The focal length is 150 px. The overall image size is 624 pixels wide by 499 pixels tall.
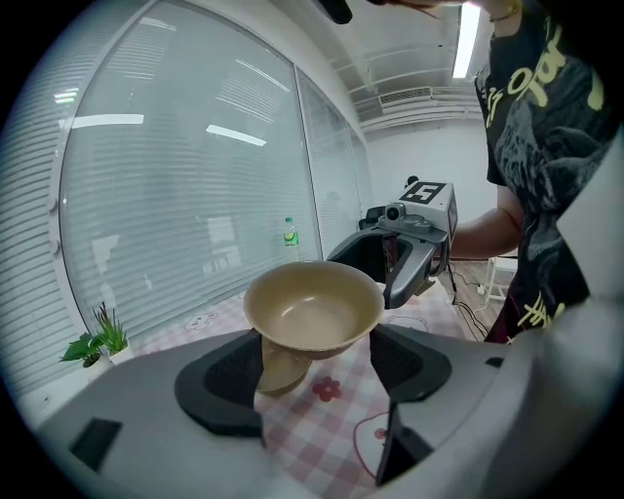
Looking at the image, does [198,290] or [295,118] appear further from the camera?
[295,118]

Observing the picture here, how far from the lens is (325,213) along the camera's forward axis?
1.035 metres

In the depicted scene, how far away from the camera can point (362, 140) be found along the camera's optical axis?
2213mm

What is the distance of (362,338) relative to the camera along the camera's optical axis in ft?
0.753

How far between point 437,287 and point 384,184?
2.751 meters

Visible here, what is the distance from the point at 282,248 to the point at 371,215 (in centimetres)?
126.2

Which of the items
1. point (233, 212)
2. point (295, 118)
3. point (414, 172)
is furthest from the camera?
point (414, 172)

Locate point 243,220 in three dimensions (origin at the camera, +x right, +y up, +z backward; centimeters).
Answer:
(-28.0, 11.8, -53.3)

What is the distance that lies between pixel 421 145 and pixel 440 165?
514 mm

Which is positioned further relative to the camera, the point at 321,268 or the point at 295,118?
the point at 295,118

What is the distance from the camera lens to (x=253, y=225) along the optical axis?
0.572 m

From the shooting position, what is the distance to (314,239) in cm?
94.2

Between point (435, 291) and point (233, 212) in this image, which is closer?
point (435, 291)

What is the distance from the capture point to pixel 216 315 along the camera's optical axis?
343 mm

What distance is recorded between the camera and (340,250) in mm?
192

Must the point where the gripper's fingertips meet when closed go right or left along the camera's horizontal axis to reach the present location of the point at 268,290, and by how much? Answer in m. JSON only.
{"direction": "left", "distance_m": 0.044}

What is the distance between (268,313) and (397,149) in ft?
11.082

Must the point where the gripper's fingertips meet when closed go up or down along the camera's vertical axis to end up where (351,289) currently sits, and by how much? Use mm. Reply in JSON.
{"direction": "up", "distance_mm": 21}

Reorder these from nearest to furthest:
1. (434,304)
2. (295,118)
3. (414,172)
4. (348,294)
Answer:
1. (348,294)
2. (434,304)
3. (295,118)
4. (414,172)

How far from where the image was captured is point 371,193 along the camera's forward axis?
8.279 ft

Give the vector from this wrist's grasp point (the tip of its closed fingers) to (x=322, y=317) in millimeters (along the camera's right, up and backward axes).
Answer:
(-2, 0, -2)

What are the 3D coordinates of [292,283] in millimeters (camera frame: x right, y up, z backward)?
(-20, -28, -124)

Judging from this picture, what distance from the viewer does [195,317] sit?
0.329 meters

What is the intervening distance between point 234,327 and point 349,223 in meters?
1.368

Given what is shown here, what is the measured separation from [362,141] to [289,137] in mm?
2218

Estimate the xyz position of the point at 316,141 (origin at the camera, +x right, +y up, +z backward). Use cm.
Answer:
(0.8, 80.6, -93.9)

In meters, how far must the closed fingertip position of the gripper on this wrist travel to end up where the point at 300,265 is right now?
0.049
